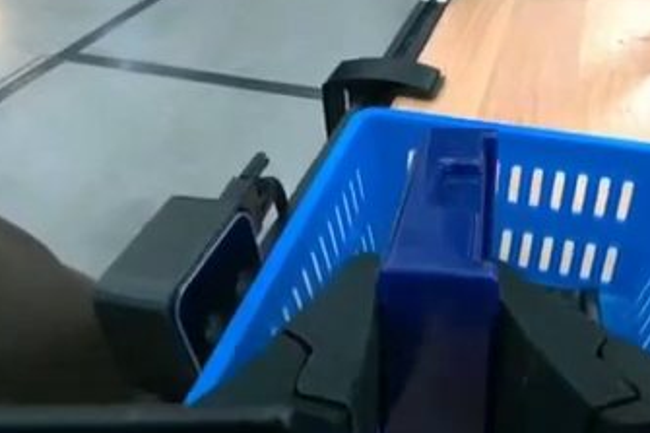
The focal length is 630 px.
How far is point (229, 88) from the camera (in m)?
1.923
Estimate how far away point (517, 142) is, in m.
0.197
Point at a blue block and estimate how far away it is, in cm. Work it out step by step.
Position in the image: (439, 301)
Edges: (379, 299), (497, 299)
Span in the image = 497 − 379 = 118 px
Physical span ≈ 1.6 cm
Distance from the camera = focal length × physical span ÷ span in the image = 630 × 1.6 ÷ 118 = 8.5 cm
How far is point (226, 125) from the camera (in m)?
1.761
